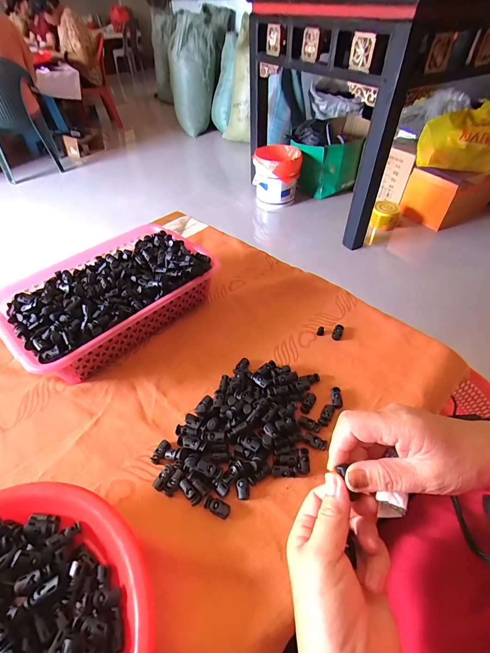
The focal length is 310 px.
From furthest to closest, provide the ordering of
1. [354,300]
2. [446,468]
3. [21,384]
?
[354,300], [21,384], [446,468]

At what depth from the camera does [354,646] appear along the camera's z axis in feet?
0.606

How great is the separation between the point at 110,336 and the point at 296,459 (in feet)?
0.910

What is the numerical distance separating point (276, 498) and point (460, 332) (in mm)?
1969

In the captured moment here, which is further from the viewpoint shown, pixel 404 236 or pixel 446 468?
pixel 404 236

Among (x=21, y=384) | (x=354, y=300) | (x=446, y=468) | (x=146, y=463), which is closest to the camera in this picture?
(x=446, y=468)

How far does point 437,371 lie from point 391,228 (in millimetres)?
1469

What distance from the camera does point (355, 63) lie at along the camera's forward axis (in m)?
1.082

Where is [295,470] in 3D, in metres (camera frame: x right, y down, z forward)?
(0.055, 0.158, 0.339)

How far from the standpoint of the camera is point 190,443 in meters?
0.355

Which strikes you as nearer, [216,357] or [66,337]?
[66,337]

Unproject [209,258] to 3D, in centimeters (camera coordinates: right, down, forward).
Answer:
(-5.9, -11.2, 50.6)

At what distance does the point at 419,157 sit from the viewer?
5.153 ft

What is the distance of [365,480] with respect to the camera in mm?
239

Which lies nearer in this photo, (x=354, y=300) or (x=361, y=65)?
(x=354, y=300)

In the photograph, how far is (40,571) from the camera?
26.4 cm

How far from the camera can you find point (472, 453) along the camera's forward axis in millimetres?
227

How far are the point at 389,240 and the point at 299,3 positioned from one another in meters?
1.099

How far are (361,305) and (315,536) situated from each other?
1.261ft

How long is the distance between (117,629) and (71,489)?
0.122 m

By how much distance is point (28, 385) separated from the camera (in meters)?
0.430

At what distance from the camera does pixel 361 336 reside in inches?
19.23

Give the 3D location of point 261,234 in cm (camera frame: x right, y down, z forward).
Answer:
(10.5, -57.0, 192.3)
